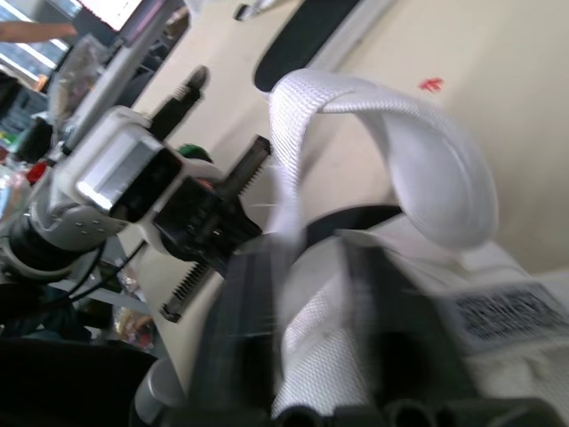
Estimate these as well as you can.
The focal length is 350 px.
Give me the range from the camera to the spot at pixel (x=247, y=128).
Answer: 33.2 centimeters.
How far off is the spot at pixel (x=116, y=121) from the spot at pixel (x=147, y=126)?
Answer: 1.4 centimeters.
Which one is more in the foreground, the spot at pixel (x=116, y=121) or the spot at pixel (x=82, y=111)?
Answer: The spot at pixel (x=116, y=121).
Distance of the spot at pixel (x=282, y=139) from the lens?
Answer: 10.1 centimeters.
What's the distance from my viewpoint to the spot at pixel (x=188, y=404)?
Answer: 6.1 centimeters.
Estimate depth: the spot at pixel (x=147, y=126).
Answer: 16.3 centimeters.
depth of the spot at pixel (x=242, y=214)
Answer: 20.4 centimeters.
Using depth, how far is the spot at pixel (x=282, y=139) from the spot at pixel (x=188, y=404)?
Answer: 7.0 centimeters.
